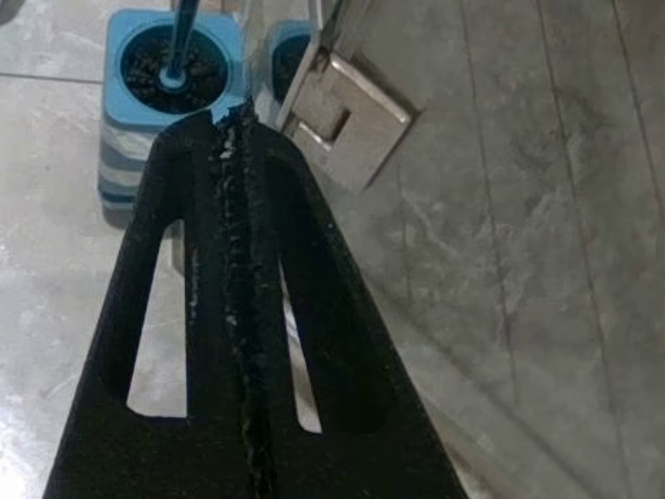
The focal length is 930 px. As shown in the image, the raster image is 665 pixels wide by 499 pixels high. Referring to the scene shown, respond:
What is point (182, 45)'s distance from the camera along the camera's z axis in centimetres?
60.3

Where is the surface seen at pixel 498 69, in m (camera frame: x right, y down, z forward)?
(0.071, -0.081, 0.433)

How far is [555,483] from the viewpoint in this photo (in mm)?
731

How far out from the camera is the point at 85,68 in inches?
31.52

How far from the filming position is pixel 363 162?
51.3 cm

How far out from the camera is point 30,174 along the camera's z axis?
2.450ft

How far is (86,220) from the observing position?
74.7 centimetres

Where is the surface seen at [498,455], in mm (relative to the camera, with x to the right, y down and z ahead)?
(115, 151, 729)

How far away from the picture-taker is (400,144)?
49.4 cm

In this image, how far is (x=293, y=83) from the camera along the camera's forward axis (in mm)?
514

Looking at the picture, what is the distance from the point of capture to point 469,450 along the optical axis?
712mm
